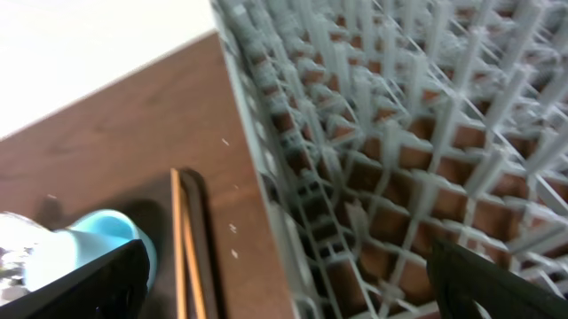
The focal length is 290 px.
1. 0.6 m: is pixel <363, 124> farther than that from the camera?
No.
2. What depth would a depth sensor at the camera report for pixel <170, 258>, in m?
The estimated depth of pixel <170, 258> from the camera is 0.323 m.
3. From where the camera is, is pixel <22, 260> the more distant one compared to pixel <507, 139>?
Yes.
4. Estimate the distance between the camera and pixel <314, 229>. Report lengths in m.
The photo places pixel <314, 229> at a depth of 0.279 m.
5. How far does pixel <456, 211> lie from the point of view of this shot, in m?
Seen from the camera, pixel <456, 211> lies at a depth of 0.254 m.
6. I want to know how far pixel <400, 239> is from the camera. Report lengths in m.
The photo places pixel <400, 239> at a depth of 0.257 m.
